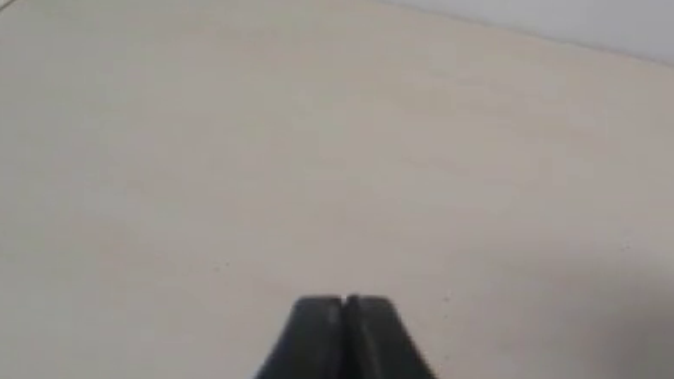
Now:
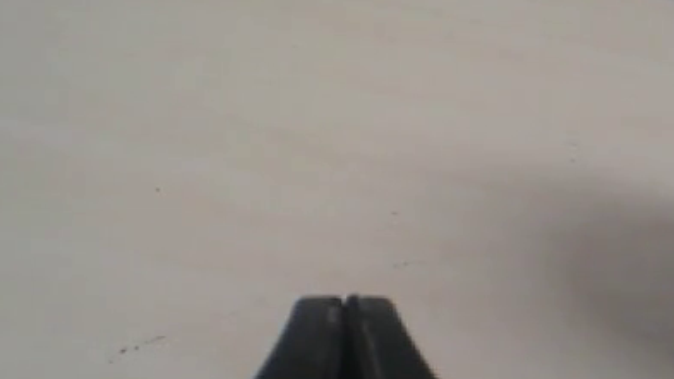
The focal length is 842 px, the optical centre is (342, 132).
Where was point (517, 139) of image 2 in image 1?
[569, 227]
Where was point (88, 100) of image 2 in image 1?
[154, 172]
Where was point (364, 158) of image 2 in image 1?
[417, 241]
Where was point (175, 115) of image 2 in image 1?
[236, 190]
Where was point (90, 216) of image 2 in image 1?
[152, 293]
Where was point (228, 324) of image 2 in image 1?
out of view
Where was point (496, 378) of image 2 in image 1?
out of view
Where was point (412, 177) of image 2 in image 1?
[464, 263]
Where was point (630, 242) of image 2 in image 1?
out of view
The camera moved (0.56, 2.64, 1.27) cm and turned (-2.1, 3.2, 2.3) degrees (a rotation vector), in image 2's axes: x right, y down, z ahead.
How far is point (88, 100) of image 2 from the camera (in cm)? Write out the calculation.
In image 1: (154, 172)
Lens distortion: small
With the camera's turn undone = (154, 172) rotated by (2.1, -3.2, -2.3) degrees = (105, 150)
Parallax in y = 150 - 100 = 50 px
Pixels from centre = 150 - 132 = 18 px
Depth = (focal length · move down - pixels from centre · move ahead) / parallax = (842 · 2.64 - 18 · 1.27) / 50 = (2222.88 - 22.86) / 50 = 2200.02 / 50 = 44.0 cm
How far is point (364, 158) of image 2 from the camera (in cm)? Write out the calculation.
In image 1: (417, 241)
Lens distortion: small
With the camera's turn undone = (417, 241) rotated by (2.1, -3.2, -2.3) degrees = (373, 207)
Parallax in y = 207 - 158 = 49 px
Pixels from centre = 207 - 132 = 75 px
Depth = (focal length · move down - pixels from centre · move ahead) / parallax = (842 · 2.64 - 75 · 1.27) / 49 = (2222.88 - 95.25) / 49 = 2127.63 / 49 = 43.4 cm
